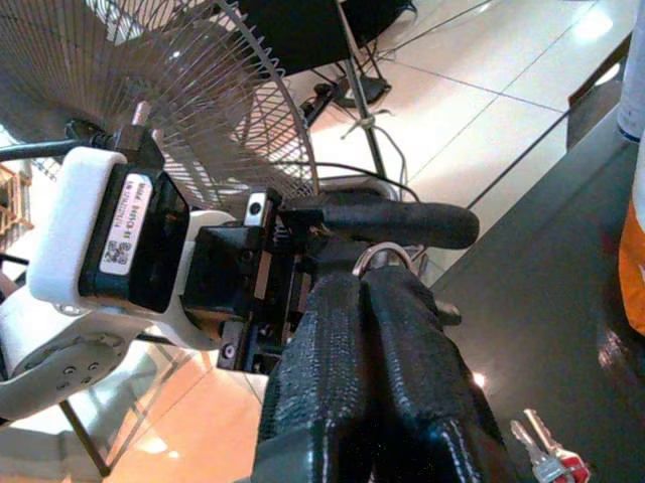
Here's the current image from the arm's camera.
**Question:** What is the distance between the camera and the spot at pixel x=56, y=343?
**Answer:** 203 mm

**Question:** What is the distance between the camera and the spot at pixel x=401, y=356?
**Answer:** 63 mm

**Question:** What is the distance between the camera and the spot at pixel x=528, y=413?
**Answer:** 287 mm

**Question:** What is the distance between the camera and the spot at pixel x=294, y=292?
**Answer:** 179 mm

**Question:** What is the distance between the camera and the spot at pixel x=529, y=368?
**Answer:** 305 mm

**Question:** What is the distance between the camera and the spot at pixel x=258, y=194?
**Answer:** 172 mm

